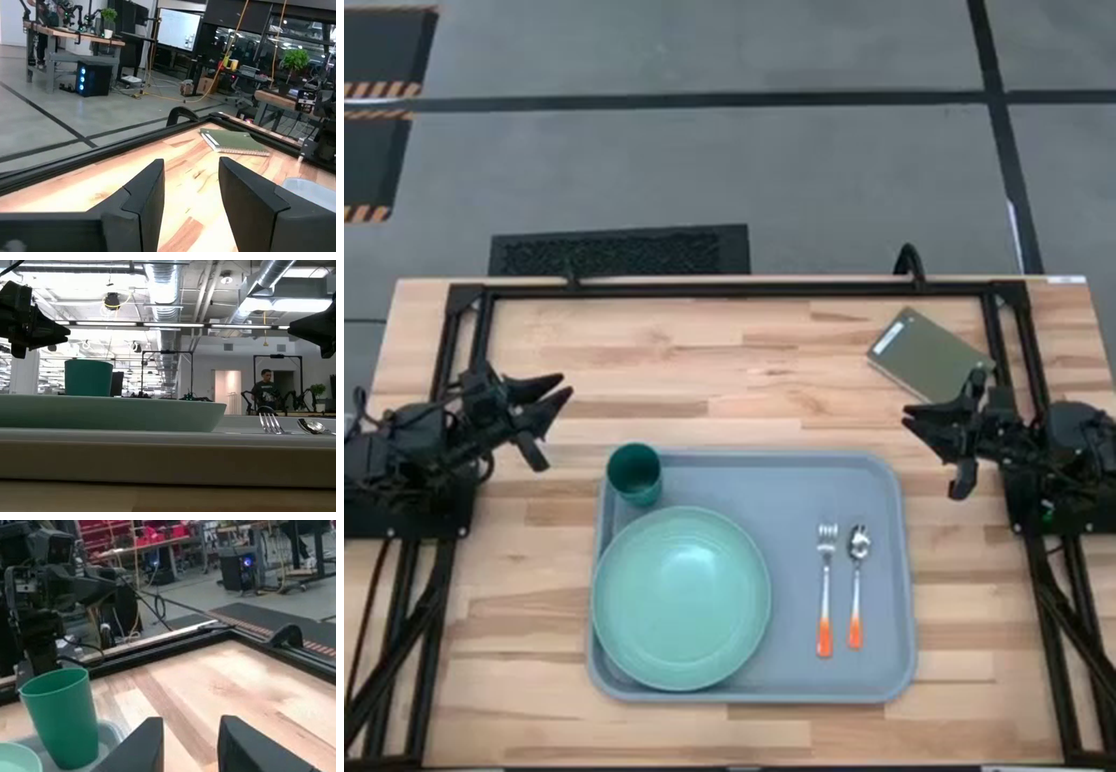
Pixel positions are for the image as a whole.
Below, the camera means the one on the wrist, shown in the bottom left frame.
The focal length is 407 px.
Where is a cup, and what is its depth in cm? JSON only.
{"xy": [60, 716], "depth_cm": 45.4}
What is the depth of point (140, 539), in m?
5.62
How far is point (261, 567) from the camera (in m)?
5.74
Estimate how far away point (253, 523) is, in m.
5.54
